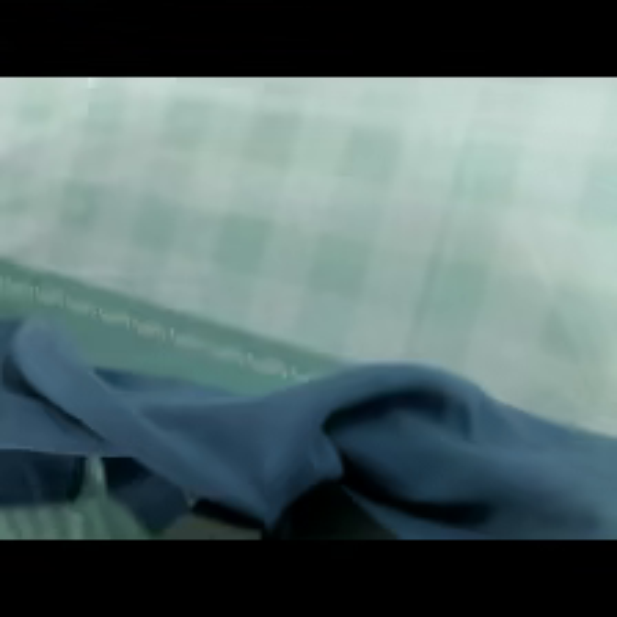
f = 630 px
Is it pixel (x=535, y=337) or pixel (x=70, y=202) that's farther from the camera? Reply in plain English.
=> Pixel (x=70, y=202) lies farther out.
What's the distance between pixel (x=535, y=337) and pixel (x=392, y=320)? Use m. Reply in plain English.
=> About 0.089 metres, straight-line.
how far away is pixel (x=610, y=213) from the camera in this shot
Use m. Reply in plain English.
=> Approximately 0.379 metres.
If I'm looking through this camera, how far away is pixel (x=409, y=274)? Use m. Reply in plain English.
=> 0.422 metres, roughly.
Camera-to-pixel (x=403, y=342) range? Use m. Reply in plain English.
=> 0.420 metres or so.
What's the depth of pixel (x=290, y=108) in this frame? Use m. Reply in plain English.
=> I'd estimate 0.467 metres.
